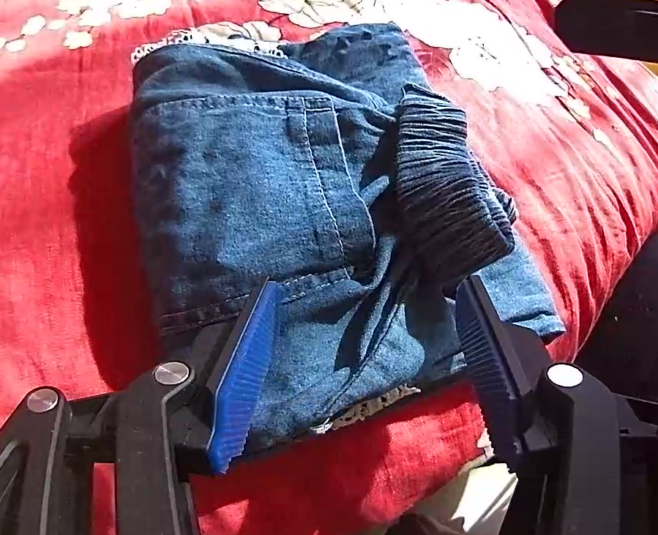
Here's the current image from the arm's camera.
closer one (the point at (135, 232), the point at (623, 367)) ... The point at (135, 232).
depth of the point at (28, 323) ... 0.17 m.
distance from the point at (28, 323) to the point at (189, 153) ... 0.11 m.
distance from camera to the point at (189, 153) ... 0.17 m.
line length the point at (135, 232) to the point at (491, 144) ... 0.22 m.
